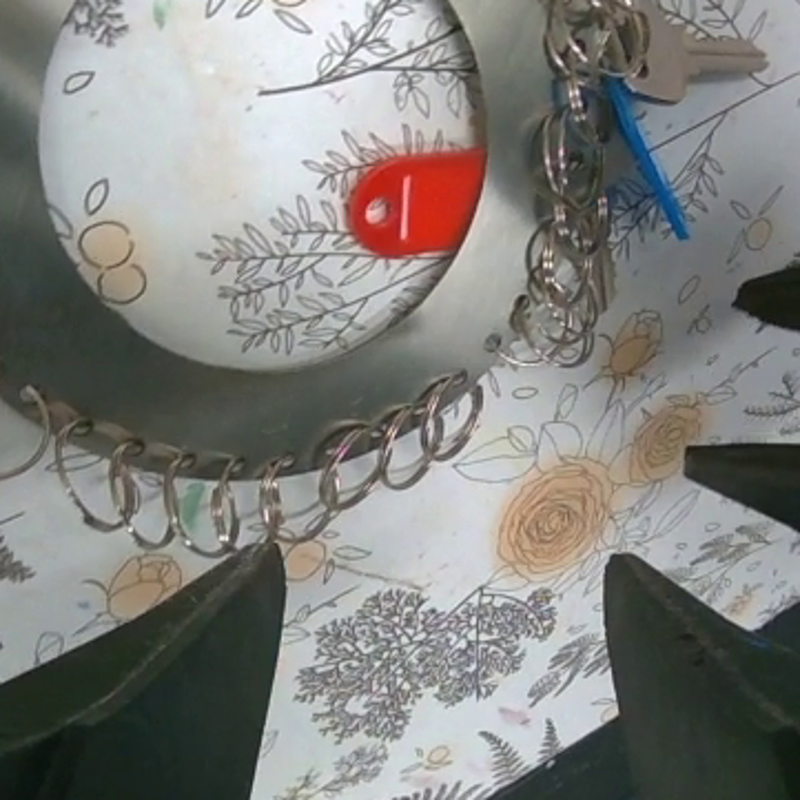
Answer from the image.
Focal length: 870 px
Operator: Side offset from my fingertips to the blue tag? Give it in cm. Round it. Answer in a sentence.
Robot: The side offset from the fingertips to the blue tag works out to 4 cm right.
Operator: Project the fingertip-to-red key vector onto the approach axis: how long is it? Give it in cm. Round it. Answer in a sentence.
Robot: The red key lies ahead of the gripper tips, along the gripper axis, by 8 cm.
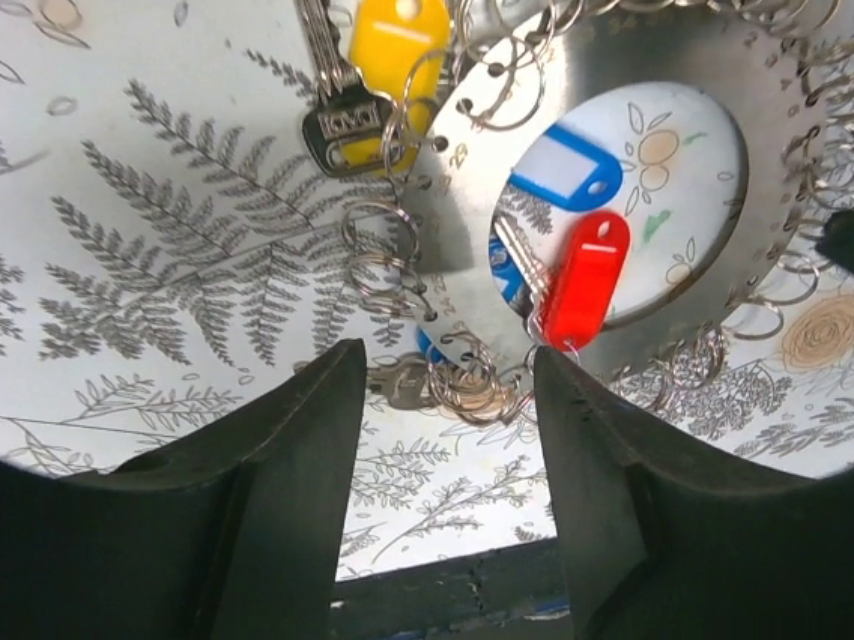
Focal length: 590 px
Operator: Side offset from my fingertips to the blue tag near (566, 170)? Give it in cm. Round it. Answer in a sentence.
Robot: The side offset from the fingertips to the blue tag near (566, 170) works out to 3 cm right.
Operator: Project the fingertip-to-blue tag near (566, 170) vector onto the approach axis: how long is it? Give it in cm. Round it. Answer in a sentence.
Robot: The blue tag near (566, 170) lies ahead of the gripper tips, along the gripper axis, by 5 cm.
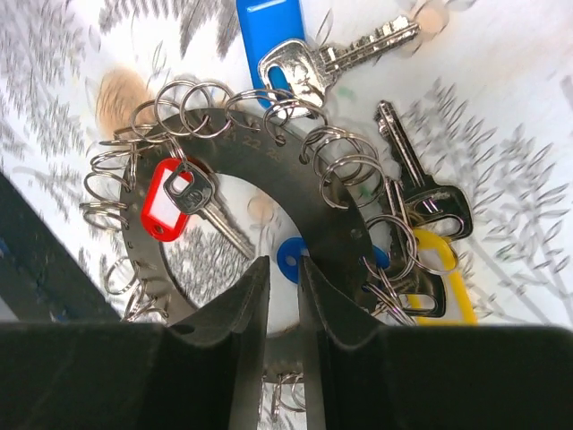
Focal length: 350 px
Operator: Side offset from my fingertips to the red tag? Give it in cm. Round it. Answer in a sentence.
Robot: The side offset from the fingertips to the red tag works out to 6 cm left.
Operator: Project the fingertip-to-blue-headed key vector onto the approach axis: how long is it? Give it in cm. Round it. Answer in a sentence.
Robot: The blue-headed key lies ahead of the gripper tips, along the gripper axis, by 5 cm.
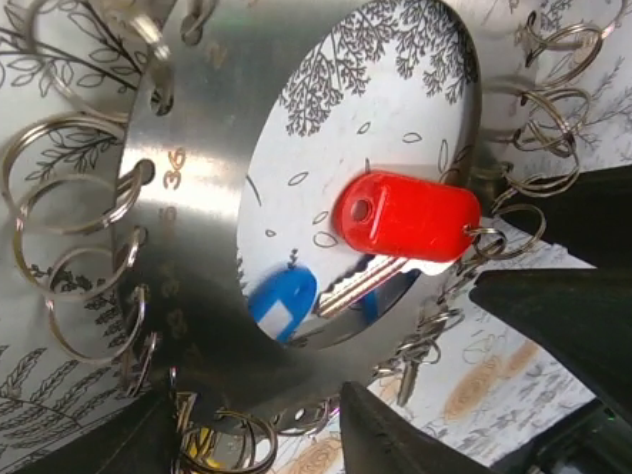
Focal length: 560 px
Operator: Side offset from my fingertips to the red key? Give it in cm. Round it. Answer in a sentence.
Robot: The side offset from the fingertips to the red key works out to 4 cm right.
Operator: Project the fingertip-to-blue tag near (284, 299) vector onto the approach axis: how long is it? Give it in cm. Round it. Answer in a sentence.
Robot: The blue tag near (284, 299) lies ahead of the gripper tips, along the gripper axis, by 2 cm.
